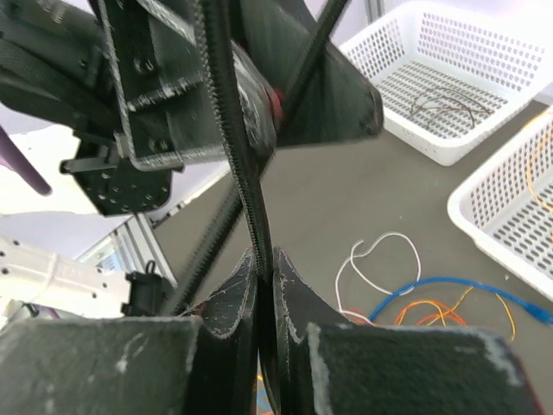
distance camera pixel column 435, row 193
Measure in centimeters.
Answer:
55.8 centimeters
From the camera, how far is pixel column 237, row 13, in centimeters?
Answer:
14.2 centimeters
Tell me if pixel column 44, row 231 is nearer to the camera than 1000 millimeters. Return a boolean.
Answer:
true
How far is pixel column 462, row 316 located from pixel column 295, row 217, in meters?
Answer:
0.308 meters
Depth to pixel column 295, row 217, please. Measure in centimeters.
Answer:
62.7 centimeters
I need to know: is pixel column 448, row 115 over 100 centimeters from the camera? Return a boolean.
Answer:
false
